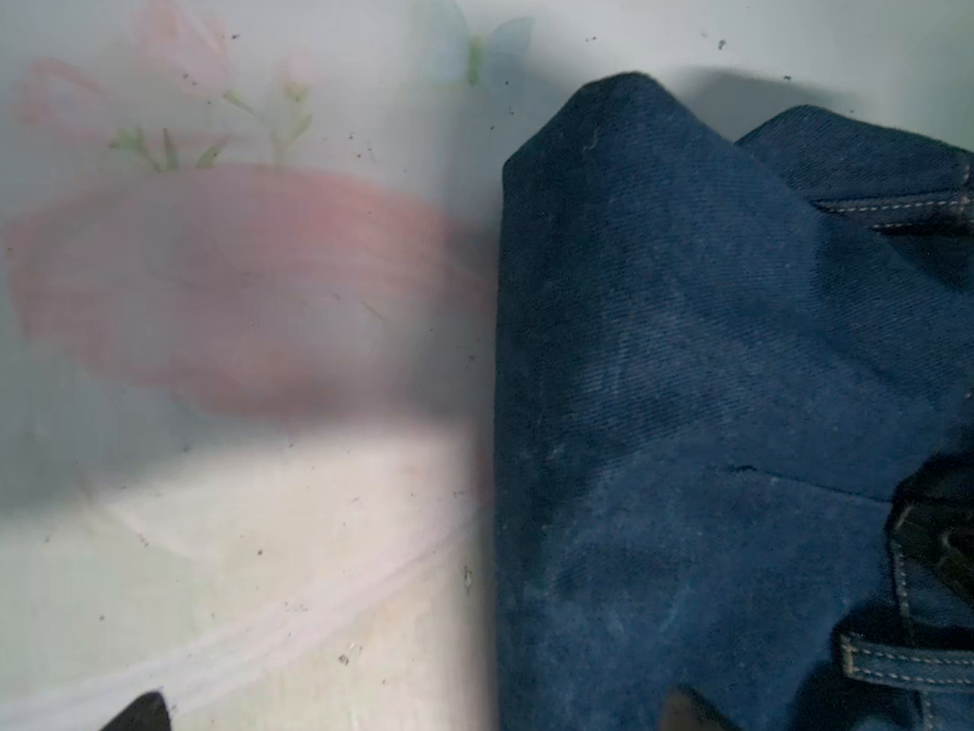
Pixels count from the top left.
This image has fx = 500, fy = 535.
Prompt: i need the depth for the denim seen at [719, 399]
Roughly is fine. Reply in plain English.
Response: Around 0.13m.

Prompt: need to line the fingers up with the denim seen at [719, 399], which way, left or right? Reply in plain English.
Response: The answer is right.

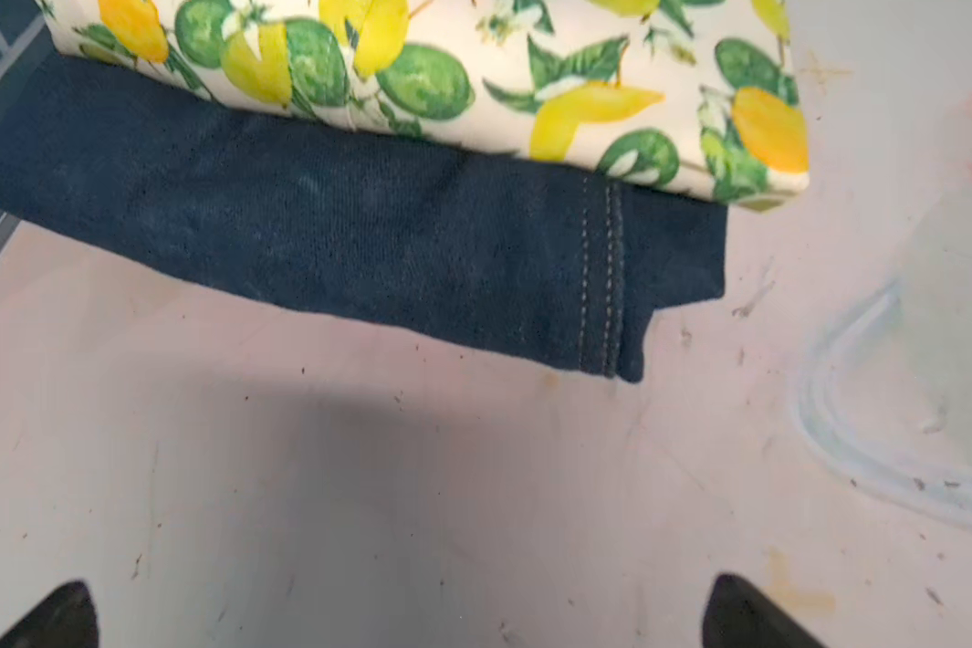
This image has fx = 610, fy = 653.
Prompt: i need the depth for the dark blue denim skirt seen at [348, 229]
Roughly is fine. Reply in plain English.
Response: Around 0.17m.

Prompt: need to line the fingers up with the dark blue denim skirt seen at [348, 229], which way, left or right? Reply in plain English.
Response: The answer is left.

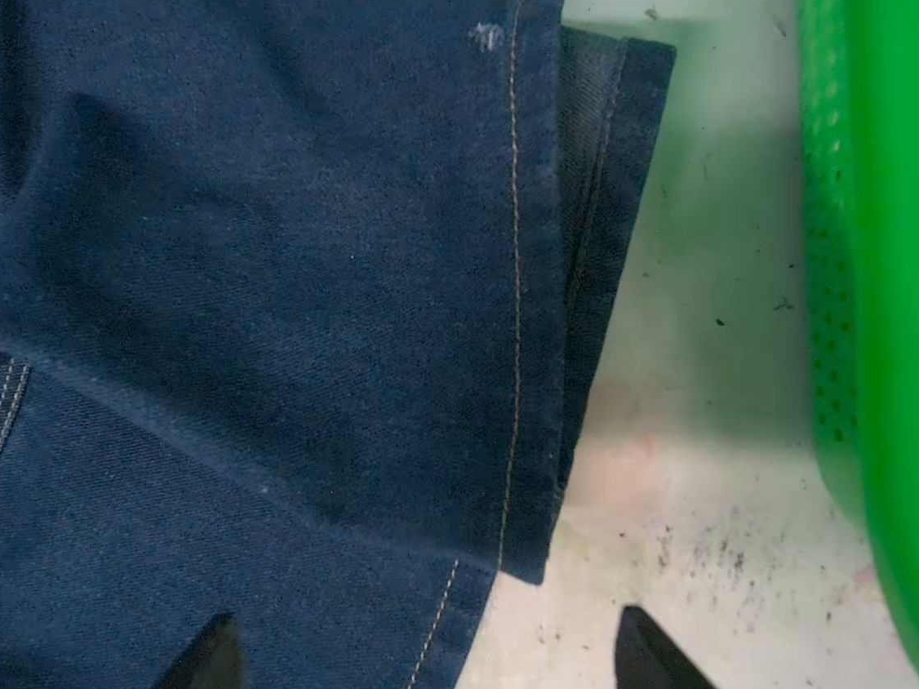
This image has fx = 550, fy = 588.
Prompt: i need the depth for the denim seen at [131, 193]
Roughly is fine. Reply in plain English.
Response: Around 0.18m.

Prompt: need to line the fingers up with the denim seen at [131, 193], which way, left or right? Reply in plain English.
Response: The answer is left.

